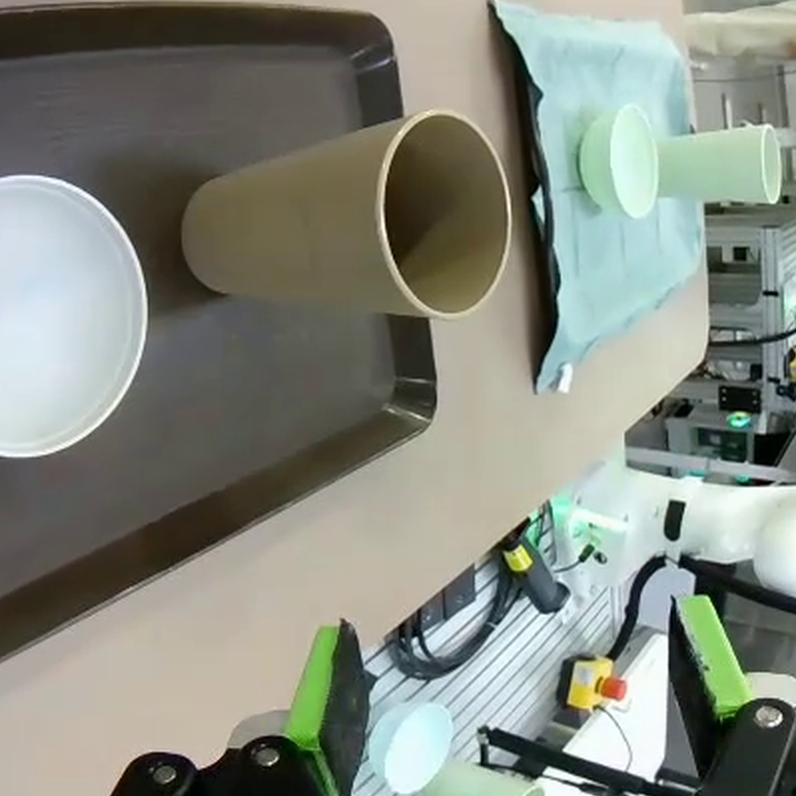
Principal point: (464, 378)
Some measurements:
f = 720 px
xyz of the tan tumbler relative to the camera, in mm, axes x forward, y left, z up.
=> 299, 62, 62
